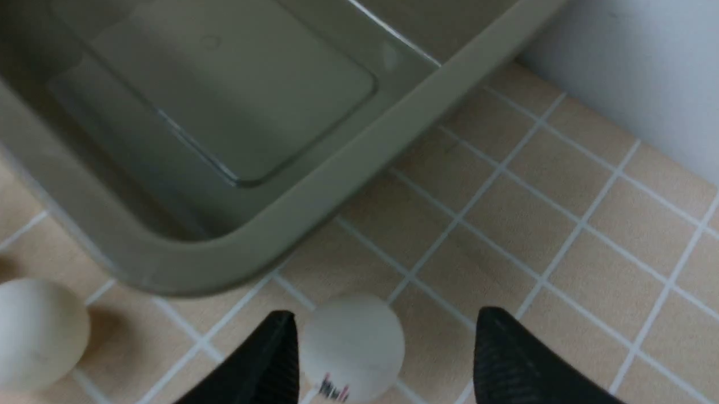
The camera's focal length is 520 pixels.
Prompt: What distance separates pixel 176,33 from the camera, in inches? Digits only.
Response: 11.1

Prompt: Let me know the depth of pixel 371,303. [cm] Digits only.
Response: 18.8

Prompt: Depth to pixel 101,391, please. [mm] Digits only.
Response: 199

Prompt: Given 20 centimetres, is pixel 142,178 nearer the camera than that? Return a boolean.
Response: false

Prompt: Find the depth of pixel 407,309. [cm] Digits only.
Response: 22.4

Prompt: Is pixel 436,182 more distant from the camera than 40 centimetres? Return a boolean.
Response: false

